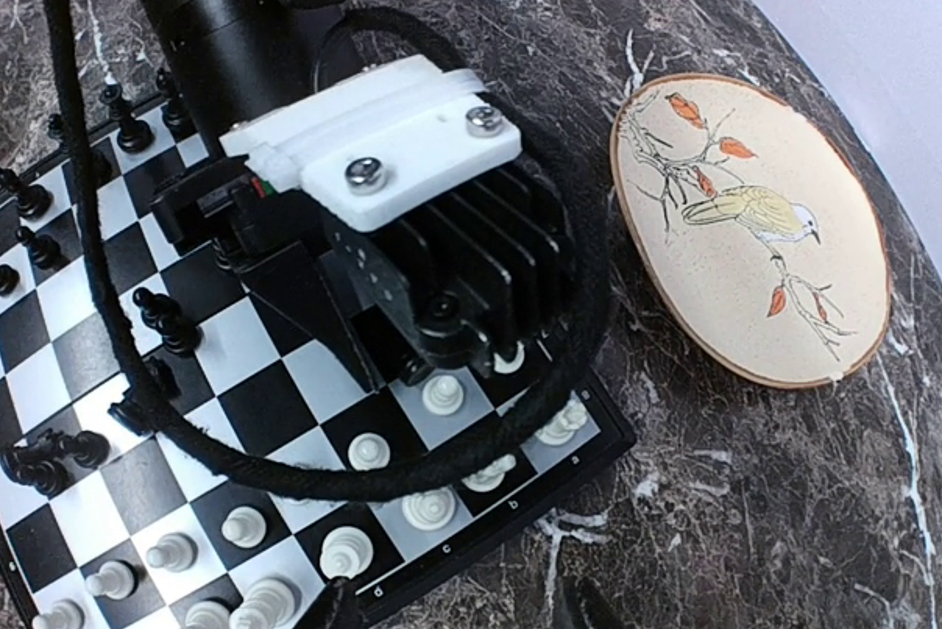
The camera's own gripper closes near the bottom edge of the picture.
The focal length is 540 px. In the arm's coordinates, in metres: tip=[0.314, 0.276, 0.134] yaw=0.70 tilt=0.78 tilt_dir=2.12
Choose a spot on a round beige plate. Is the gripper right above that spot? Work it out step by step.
Round beige plate: at (754, 223)
Where the gripper would land: (419, 553)
Gap right in the image ≈ 0.185 m
Gap up in the image ≈ 0.161 m
Image right, in the arm's axes = (cos(yaw), sin(yaw)) = (cos(0.70), sin(0.70)) = (0.765, 0.644)
Image up, in the arm's axes = (-sin(yaw), cos(yaw)) = (-0.644, 0.765)
Move = gap right × image right + gap up × image up = 0.185 × (0.765, 0.644) + 0.161 × (-0.644, 0.765) = (0.038, 0.242) m
New position = tip + move = (0.314, 0.276) + (0.038, 0.242) = (0.352, 0.518) m
Distance to move = √(0.038² + 0.242²) = 0.245 m
Lined up (within 0.02 m)? 0.245 ≥ 0.02, so no
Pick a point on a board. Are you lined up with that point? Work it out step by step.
Board: at (261, 384)
Where the gripper would land: (419, 553)
Gap right in the image ≈ -0.065 m
Gap up in the image ≈ 0.064 m
Image right, in the arm's axes = (cos(yaw), sin(yaw)) = (cos(0.70), sin(0.70)) = (0.765, 0.644)
Image up, in the arm's axes = (-sin(yaw), cos(yaw)) = (-0.644, 0.765)
Move = gap right × image right + gap up × image up = -0.065 × (0.765, 0.644) + 0.064 × (-0.644, 0.765) = (-0.091, 0.007) m
New position = tip + move = (0.314, 0.276) + (-0.091, 0.007) = (0.223, 0.283) m
Distance to move = √((-0.091)² + 0.007²) = 0.091 m
Lined up (within 0.02 m)? 0.091 ≥ 0.02, so no
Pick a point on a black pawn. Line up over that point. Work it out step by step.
Black pawn: at (31, 197)
Where the gripper would land: (419, 553)
Gap right in the image ≈ -0.203 m
Gap up in the image ≈ 0.149 m
Image right, in the arm's axes = (cos(yaw), sin(yaw)) = (cos(0.70), sin(0.70)) = (0.765, 0.644)
Image up, in the arm's axes = (-sin(yaw), cos(yaw)) = (-0.644, 0.765)
Move = gap right × image right + gap up × image up = -0.203 × (0.765, 0.644) + 0.149 × (-0.644, 0.765) = (-0.251, -0.017) m
New position = tip + move = (0.314, 0.276) + (-0.251, -0.017) = (0.063, 0.259) m
Distance to move = √((-0.251)² + (-0.017)²) = 0.252 m
Lined up before moving (within 0.02 m)? 0.252 ≥ 0.02, so no
